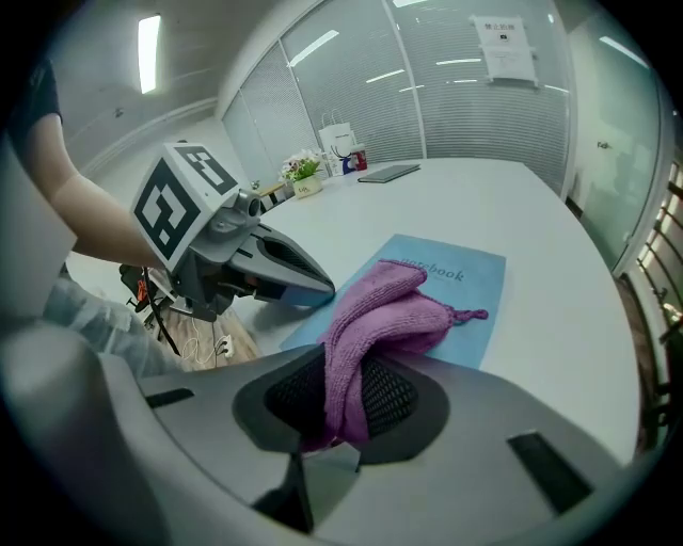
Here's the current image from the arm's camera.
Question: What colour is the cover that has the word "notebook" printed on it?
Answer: Light blue

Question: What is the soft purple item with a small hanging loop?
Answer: It is a cloth, like a small towel.

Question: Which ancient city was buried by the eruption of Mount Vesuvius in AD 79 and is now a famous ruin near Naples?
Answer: Pompeii

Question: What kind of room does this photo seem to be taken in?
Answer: It looks like an office or meeting room with glass partitions.

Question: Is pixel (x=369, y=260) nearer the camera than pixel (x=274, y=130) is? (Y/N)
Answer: Y

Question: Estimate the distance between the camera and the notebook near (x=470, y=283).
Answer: 13.1 cm

